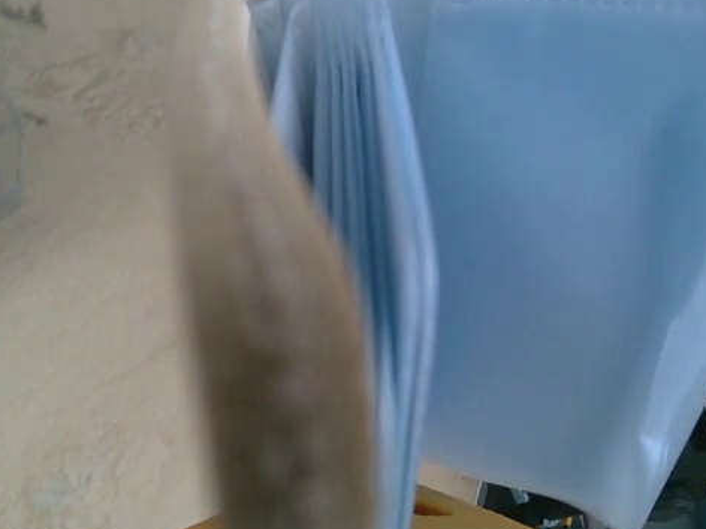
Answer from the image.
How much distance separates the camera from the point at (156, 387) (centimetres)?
Approximately 28.5 cm.
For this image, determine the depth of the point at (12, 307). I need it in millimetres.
Estimated at 253 mm.
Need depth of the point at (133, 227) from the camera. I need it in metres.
Close to 0.322 m.
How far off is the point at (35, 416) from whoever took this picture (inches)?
Looks like 9.4 in.
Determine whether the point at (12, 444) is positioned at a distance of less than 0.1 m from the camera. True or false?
False.
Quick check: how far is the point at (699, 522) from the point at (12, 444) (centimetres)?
Approximately 75.4 cm.
